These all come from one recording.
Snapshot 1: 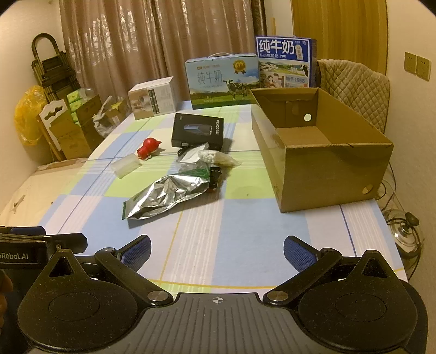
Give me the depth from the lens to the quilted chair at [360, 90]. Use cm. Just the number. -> 66.2
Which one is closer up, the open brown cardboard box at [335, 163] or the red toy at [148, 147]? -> open brown cardboard box
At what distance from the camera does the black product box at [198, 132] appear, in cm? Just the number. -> 48.0
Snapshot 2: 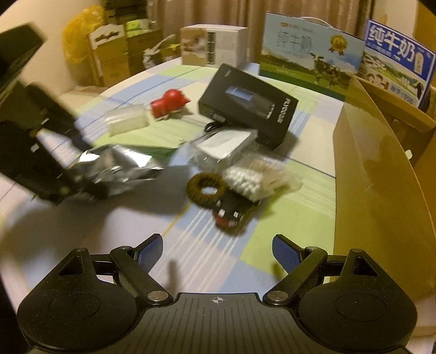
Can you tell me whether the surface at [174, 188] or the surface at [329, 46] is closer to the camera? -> surface at [174, 188]
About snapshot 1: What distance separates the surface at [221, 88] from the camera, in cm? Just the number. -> 71.4
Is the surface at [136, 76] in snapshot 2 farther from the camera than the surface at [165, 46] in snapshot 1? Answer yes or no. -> no
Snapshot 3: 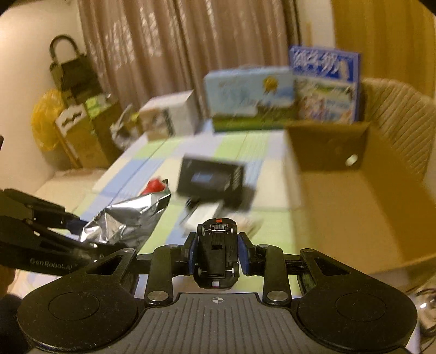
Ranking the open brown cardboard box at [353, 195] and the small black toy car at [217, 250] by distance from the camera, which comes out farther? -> open brown cardboard box
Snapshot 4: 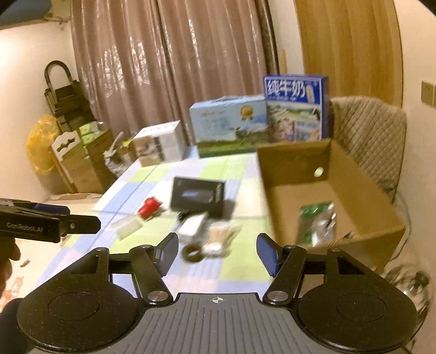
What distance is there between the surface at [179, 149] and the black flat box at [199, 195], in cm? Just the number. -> 37.0
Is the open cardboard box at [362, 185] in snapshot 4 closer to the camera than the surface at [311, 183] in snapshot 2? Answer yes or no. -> no
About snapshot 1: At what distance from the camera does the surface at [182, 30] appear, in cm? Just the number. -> 125.3
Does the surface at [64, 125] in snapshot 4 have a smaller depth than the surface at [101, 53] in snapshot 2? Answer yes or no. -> no
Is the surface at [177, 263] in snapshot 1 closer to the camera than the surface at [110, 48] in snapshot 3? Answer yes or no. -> yes
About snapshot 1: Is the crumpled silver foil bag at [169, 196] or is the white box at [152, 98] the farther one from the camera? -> white box
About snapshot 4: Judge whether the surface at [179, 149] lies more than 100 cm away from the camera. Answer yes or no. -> no
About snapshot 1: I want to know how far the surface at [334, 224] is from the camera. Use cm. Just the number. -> 30.5
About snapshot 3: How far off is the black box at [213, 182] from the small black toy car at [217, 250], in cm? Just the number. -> 25.9
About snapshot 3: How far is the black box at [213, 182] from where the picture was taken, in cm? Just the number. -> 38.1
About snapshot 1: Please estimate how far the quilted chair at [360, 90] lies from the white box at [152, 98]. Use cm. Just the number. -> 89.4
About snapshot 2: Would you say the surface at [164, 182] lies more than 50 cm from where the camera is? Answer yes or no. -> no
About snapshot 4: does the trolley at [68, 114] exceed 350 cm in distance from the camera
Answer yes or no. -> no
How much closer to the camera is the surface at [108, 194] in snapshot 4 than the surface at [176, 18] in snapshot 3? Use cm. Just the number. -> 39.2
